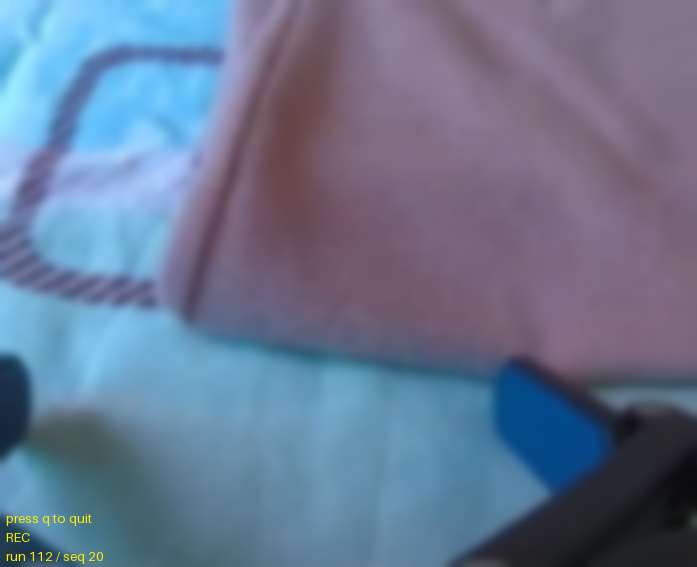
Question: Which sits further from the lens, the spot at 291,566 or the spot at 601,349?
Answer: spot at 601,349

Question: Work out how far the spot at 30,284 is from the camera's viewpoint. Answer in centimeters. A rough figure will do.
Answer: 17

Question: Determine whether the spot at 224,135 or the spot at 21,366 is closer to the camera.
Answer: spot at 21,366

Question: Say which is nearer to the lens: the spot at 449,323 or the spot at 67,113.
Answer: spot at 449,323

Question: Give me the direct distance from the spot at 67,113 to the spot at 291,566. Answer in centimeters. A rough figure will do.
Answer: 15

